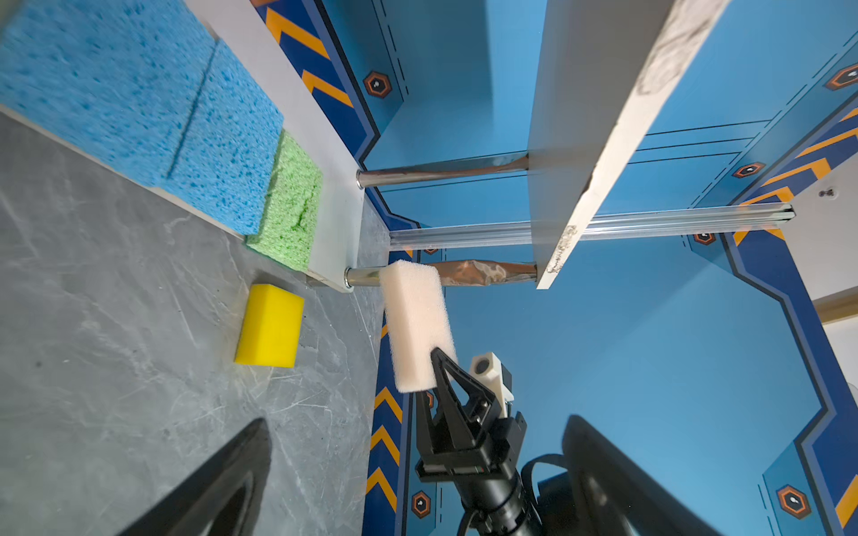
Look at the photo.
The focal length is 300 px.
Q1. If a perception system reported the green sponge @ (287, 228)'s side relative to the gripper in the camera view with left and right swapped by a bug, which side would it report, left or right?
A1. right

Q2. Plotting raw top-origin pixel (x, y) centers on a standard y-up chart, which point sits nearer the chart's top, the smooth pale sponge @ (418, 322) or the green sponge @ (287, 228)?
A2. the smooth pale sponge

Q3. Looking through the camera, which side of the green sponge @ (287, 228) does the smooth pale sponge @ (418, 322) not sit on, left or right?
A3. left

Q4. Along the image's horizontal, which way should someone push the smooth pale sponge @ (418, 322) to move it toward the blue sponge @ (218, 177), right or left?
A4. left

Q5. From which side should air be blown at the blue sponge @ (218, 177) to move it away from the photo's middle, left or right?
A5. right

Q6. To make 'the blue sponge @ (218, 177) is ___ the camera than the yellow sponge @ (275, 307)' true, which would you put in the blank, farther from or closer to?
A6. closer to

